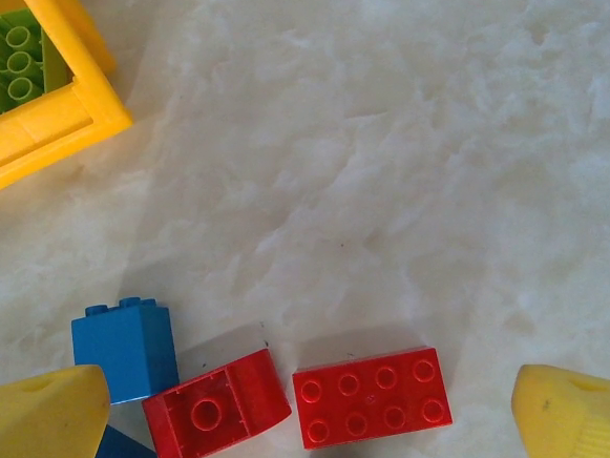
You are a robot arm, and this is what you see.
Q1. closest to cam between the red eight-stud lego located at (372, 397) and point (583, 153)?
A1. The red eight-stud lego located at (372, 397)

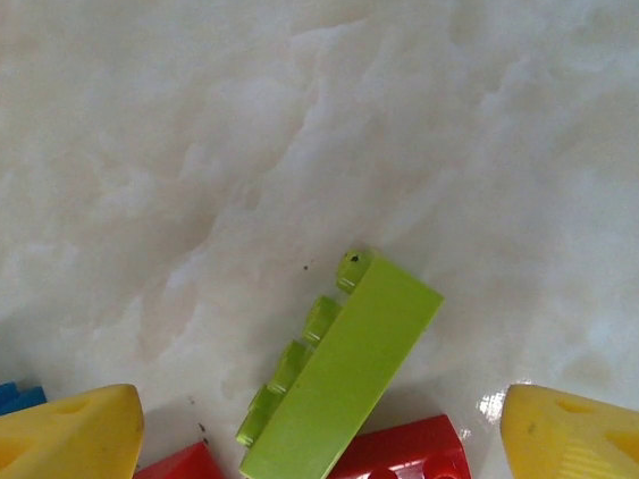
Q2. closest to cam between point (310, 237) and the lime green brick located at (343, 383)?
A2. The lime green brick located at (343, 383)

